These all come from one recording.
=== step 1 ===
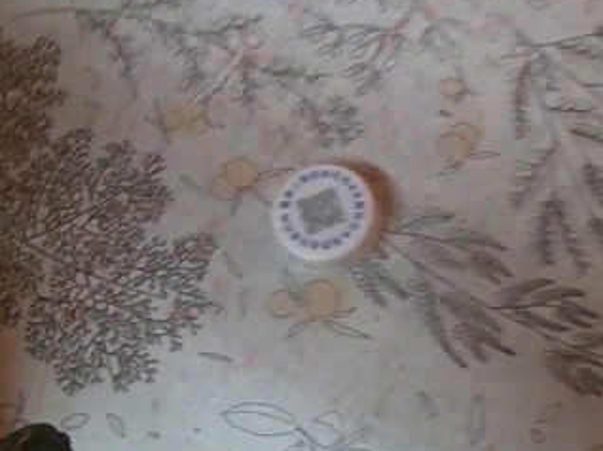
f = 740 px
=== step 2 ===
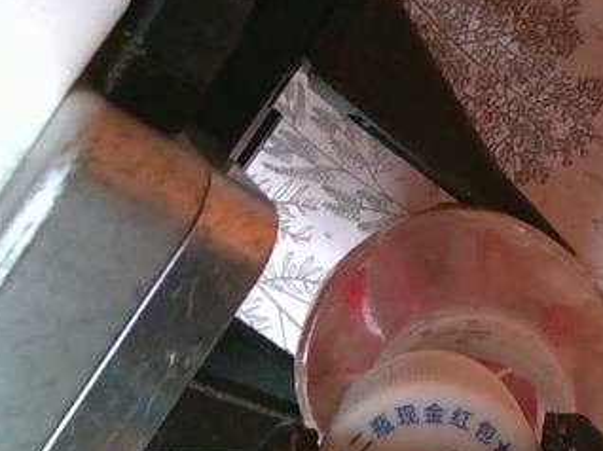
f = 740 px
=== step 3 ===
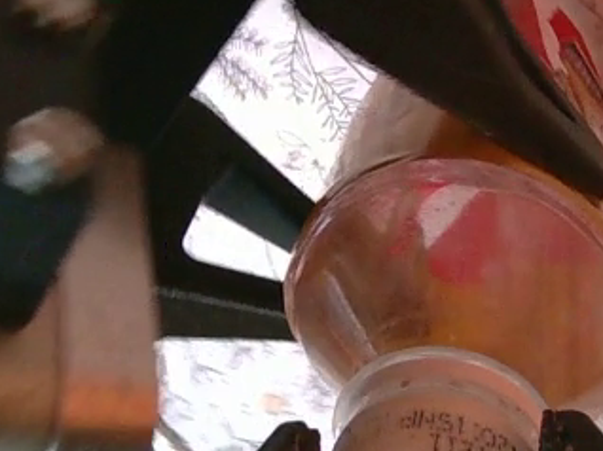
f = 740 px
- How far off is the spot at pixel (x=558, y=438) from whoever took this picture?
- That's 82 millimeters.
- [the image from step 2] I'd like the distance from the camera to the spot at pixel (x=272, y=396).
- I'd say 155 millimeters.
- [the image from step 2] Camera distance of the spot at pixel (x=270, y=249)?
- Roughly 77 millimeters.
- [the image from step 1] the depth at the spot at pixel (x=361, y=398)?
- I'd say 202 millimeters.
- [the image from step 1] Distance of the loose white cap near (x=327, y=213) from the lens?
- Estimated at 208 millimeters.
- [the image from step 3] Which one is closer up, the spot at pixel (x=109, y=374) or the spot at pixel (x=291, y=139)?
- Pretty sure it's the spot at pixel (x=109, y=374).
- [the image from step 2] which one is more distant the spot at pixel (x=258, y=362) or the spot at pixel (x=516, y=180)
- The spot at pixel (x=516, y=180) lies farther out.
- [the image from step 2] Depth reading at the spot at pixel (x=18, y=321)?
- The depth is 70 millimeters.
